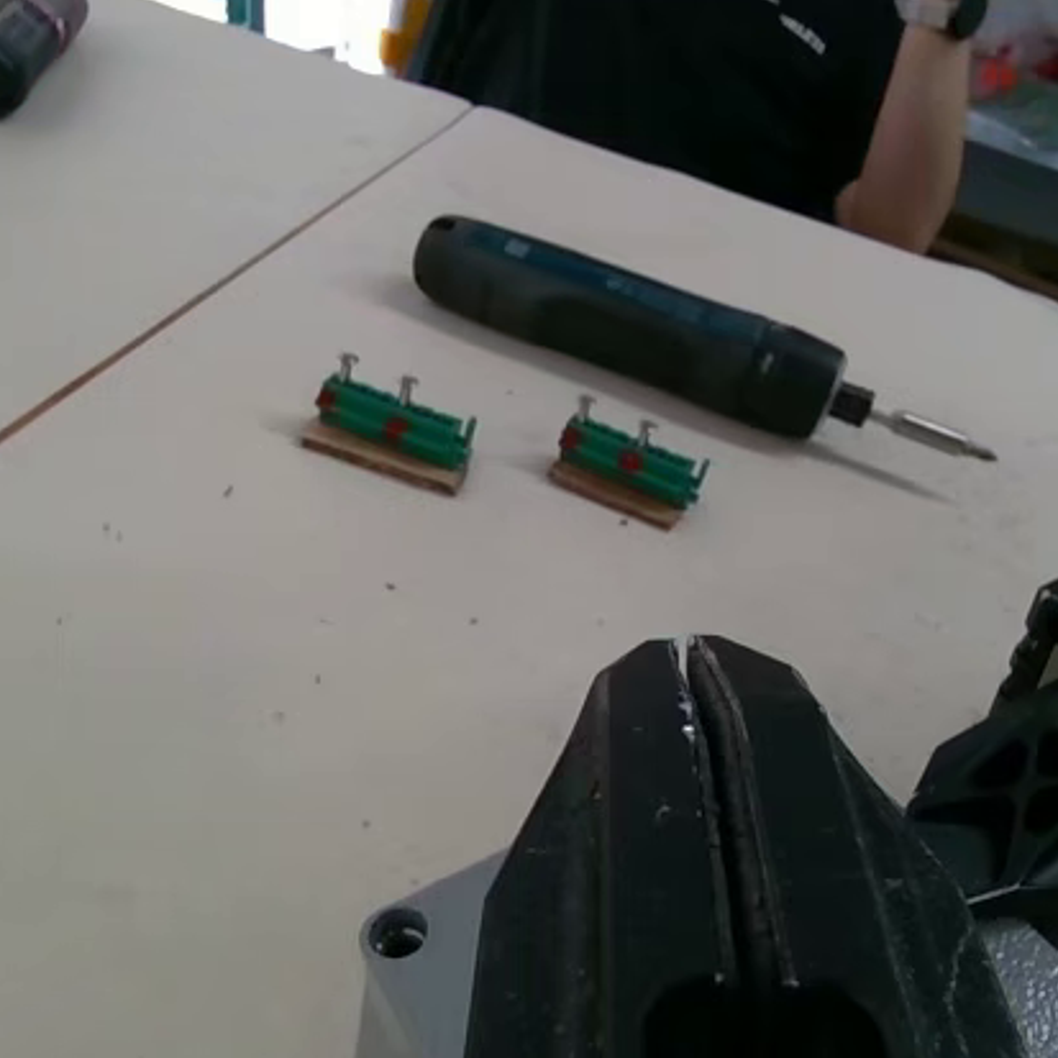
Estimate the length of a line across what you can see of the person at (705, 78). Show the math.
Actual size ≈ 48.7 cm
Endpoints: (429, 37), (964, 118)
Apparent size = √((964 - 429)² + (118 - 37)²) = 541 px
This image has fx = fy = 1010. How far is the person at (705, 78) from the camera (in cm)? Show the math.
Depth = focal length · actual size / apparent size = 1010 · 48.7 / 541 = 90.9 cm
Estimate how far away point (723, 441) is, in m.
0.371
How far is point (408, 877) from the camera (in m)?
0.198
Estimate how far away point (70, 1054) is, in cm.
15.7
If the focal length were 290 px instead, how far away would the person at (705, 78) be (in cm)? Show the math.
Depth = focal length · actual size / apparent size = 290 · 48.7 / 541 = 26.1 cm
